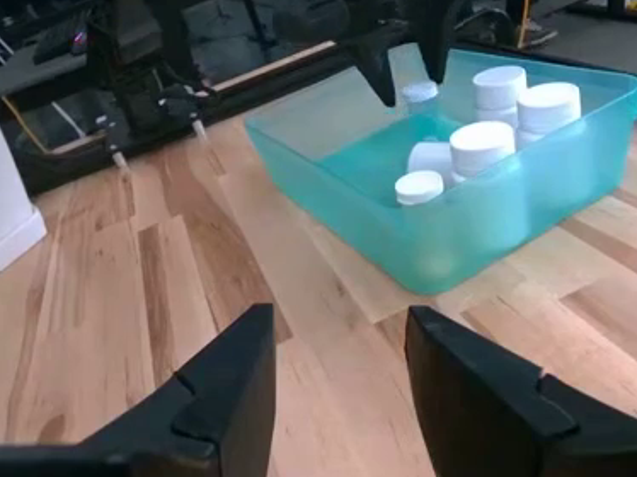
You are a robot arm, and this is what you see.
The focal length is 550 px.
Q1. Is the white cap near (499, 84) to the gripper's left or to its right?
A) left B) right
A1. B) right

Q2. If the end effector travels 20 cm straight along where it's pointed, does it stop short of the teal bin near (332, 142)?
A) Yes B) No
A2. A) Yes

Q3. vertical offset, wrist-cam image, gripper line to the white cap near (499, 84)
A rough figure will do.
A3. 2 cm up.

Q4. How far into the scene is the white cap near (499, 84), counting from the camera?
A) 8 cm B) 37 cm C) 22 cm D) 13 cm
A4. B) 37 cm

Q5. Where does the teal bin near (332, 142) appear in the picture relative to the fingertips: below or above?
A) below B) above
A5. B) above

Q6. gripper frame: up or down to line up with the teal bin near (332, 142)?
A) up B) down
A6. B) down

